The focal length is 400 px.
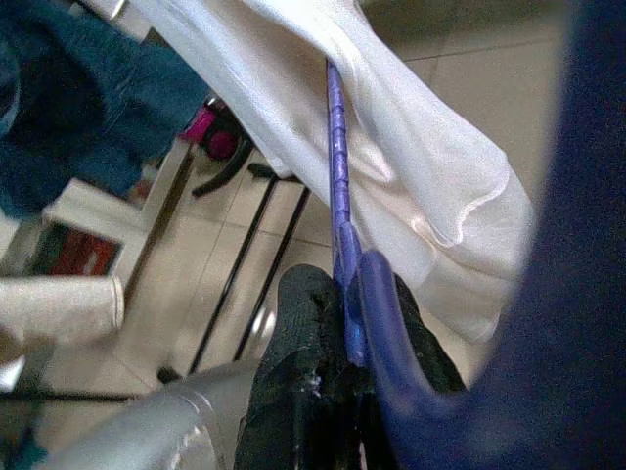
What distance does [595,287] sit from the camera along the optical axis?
0.06m

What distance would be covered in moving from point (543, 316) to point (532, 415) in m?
0.02

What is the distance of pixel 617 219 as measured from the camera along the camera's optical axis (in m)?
0.06

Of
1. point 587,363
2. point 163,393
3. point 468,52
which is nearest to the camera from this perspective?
point 587,363

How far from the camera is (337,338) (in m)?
0.07

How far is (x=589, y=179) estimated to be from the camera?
0.242ft

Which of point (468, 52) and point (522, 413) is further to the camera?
point (468, 52)

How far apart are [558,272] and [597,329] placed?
0.040 ft

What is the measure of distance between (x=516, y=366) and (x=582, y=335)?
0.038 ft

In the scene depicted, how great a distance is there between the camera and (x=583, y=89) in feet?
0.29

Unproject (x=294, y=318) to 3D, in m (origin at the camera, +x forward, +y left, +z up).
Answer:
(0.070, 0.003, -0.016)

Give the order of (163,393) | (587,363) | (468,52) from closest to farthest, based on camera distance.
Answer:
(587,363) → (163,393) → (468,52)

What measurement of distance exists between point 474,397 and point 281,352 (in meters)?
0.03

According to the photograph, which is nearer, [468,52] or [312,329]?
[312,329]

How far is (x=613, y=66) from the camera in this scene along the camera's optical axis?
3.26 inches

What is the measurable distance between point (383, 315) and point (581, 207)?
0.04 m

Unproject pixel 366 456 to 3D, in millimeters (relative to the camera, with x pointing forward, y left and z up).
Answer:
(64, -9, -37)

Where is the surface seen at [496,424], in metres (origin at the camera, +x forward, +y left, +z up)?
(0.061, -0.029, -0.031)

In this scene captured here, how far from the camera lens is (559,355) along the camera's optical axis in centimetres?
6.4

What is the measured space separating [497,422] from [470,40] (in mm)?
1074

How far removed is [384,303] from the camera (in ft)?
0.23

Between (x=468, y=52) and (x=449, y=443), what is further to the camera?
(x=468, y=52)

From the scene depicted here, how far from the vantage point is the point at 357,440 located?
6.2 centimetres
